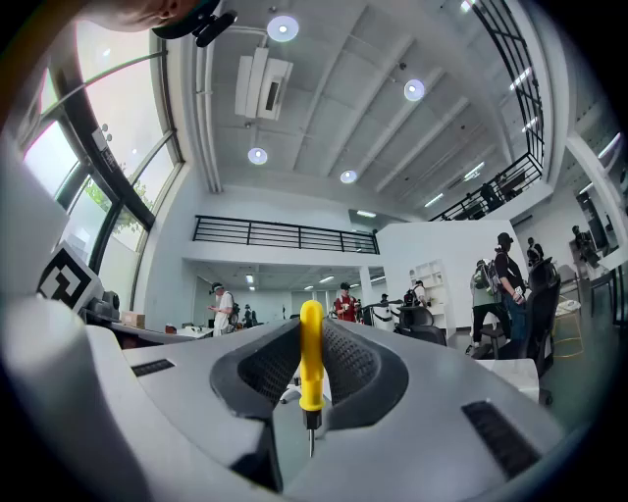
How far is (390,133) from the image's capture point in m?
3.938

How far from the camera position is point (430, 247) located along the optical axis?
11.283 ft

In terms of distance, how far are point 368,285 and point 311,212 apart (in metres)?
3.153

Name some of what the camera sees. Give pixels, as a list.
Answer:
- slim yellow-handled screwdriver (311, 366)

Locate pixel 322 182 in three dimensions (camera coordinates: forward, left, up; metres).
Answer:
(5.731, -0.286, 2.663)

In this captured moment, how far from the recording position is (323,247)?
4.779 m

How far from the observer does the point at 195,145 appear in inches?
101.15

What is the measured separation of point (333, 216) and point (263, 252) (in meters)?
2.902

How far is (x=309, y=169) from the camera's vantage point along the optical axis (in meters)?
5.427

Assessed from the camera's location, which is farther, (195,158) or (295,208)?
(295,208)

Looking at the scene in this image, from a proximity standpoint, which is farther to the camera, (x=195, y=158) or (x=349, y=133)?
(x=349, y=133)

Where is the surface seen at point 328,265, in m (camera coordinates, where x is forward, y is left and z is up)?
(4.475, -0.394, -0.514)

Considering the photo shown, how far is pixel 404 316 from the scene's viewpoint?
92.9 cm

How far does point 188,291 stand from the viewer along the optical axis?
11.269 feet

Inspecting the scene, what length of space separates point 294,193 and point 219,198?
8.398 ft

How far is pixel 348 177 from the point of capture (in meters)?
4.608

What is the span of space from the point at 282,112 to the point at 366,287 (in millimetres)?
5853

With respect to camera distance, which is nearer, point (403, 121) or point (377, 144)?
point (403, 121)
